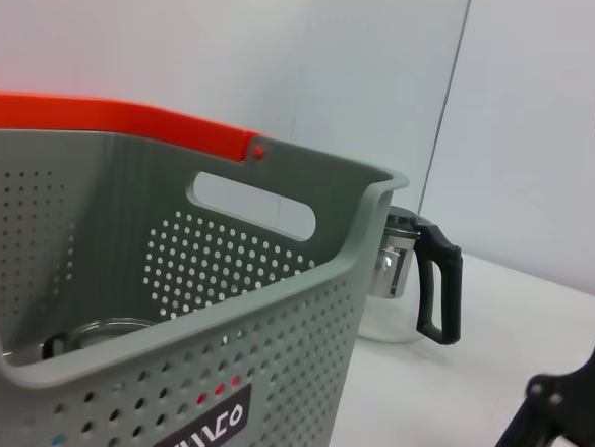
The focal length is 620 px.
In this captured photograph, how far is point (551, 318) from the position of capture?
2.524ft

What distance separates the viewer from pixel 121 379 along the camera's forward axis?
0.635ft

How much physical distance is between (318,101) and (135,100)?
0.851 ft

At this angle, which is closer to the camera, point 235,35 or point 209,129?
point 209,129

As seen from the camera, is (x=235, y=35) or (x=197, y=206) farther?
(x=235, y=35)

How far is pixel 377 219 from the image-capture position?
0.326 meters

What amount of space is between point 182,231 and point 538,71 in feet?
2.125

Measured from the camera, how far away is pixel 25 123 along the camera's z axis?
1.356 ft

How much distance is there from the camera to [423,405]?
508 millimetres

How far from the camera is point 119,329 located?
48.4 cm

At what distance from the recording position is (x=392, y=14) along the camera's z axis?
0.769 meters

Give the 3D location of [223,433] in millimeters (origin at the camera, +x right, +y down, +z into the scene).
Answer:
(-30, 86, 253)

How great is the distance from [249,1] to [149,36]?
0.392 ft

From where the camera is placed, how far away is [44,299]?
46.4cm

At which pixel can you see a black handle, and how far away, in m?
[452, 292], 0.565 m

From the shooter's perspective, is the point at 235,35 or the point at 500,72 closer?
the point at 235,35

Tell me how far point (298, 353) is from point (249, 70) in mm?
364

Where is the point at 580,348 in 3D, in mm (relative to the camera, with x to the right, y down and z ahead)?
(310, 137, 689)
